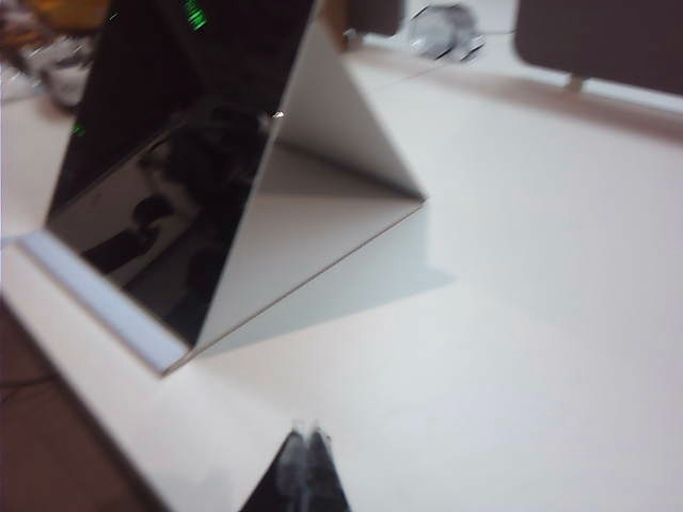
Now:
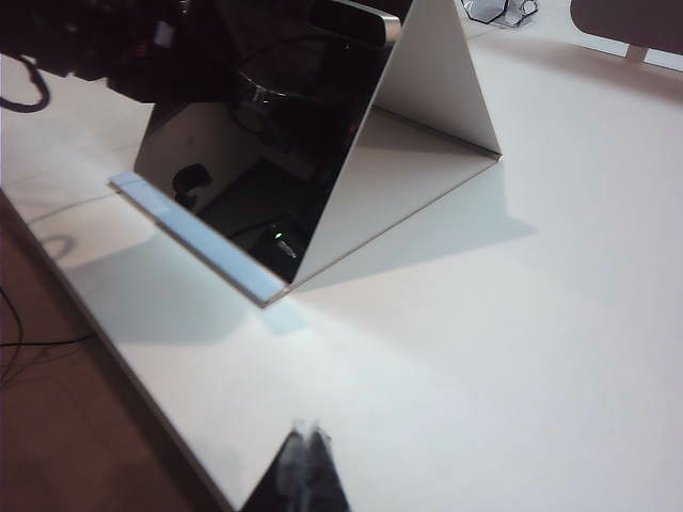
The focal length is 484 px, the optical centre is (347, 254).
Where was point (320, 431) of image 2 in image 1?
moved
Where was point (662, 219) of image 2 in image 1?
[599, 238]
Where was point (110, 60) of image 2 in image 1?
moved
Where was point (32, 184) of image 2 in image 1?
out of view
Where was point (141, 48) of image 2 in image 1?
moved
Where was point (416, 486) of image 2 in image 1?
out of view
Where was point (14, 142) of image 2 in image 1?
out of view
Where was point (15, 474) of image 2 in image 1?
out of view
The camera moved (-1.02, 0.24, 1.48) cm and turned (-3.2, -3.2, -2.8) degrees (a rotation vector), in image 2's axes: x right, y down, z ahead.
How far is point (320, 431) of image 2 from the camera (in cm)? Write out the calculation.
In image 1: it moved, so can't triangulate
Depth by eye ≈ 22.0 cm
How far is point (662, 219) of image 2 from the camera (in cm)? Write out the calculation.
In image 1: (599, 238)
Lens distortion: small
Without the rotation = (599, 238) rotated by (3.2, 3.2, 2.8) degrees = (636, 223)
Shift in x = 636 − 662 = -26 px
Pixels from centre = 636 − 347 = 289 px
Depth = (focal length × move right − pixels from centre × move ahead) / shift = (484 × (-1.02) − 289 × 1.48) / (-26) = (-493.68 − 427.72) / (-26) = -921.4 / (-26) = 35.4 cm
